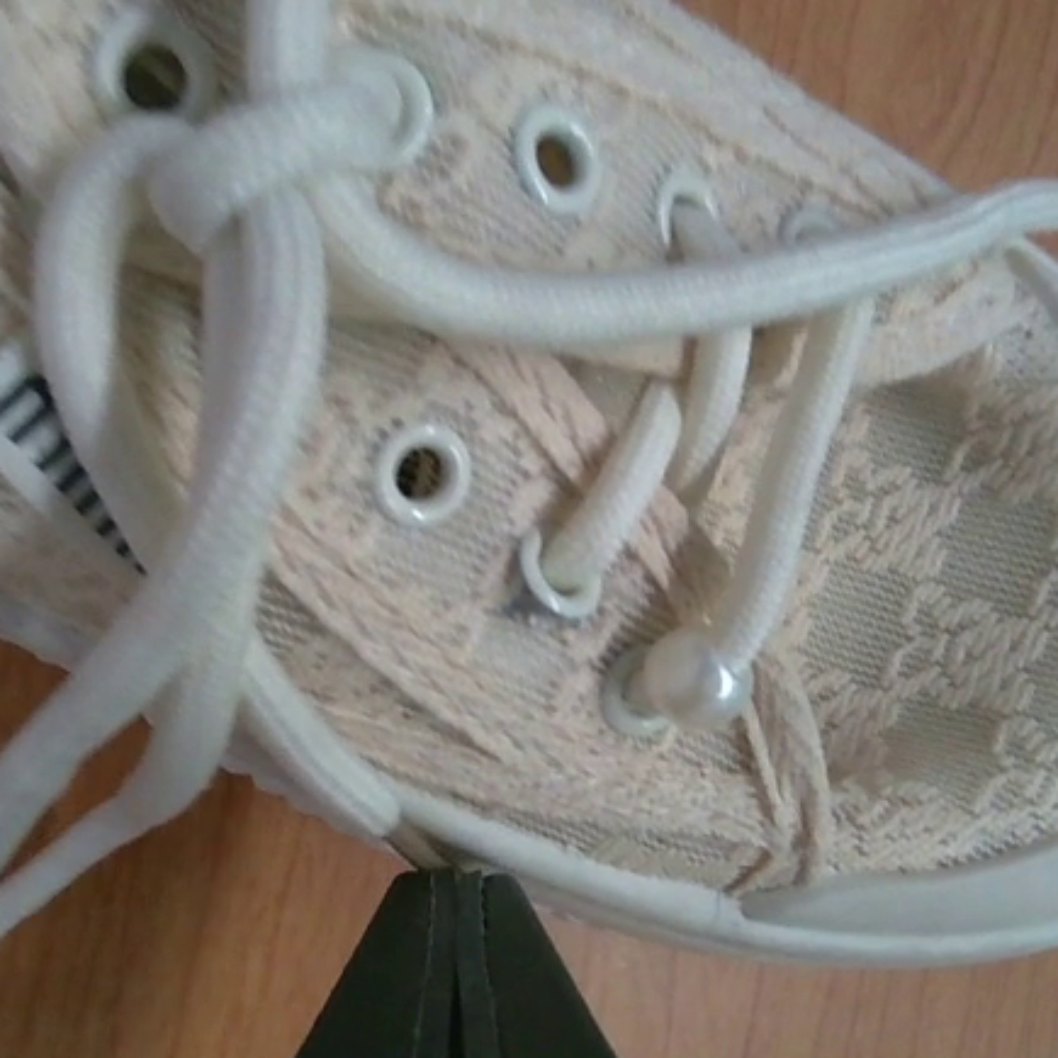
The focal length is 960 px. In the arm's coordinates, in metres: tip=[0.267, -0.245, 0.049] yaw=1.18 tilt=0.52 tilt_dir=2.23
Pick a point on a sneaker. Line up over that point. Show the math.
Sneaker: at (662, 521)
Going straight down, the gripper lands at: (382, 839)
Offset right in the image: about 0.015 m
Offset up in the image: about 0.041 m
Image right, in the arm's axes = (cos(yaw), sin(yaw)) = (cos(1.18), sin(1.18)) = (0.381, 0.925)
Image up, in the arm's axes = (-sin(yaw), cos(yaw)) = (-0.925, 0.381)
Move = offset right * image right + offset up * image up = 0.015 * (0.381, 0.925) + 0.041 * (-0.925, 0.381) = (-0.032, 0.029) m
Target = tip + move = (0.267, -0.245) + (-0.032, 0.029) = (0.235, -0.216) m
Length of the move = sqrt((-0.032)^2 + 0.029^2) = 0.043 m
Already lined up (within 0.02 m)? 0.043 >= 0.02, so no
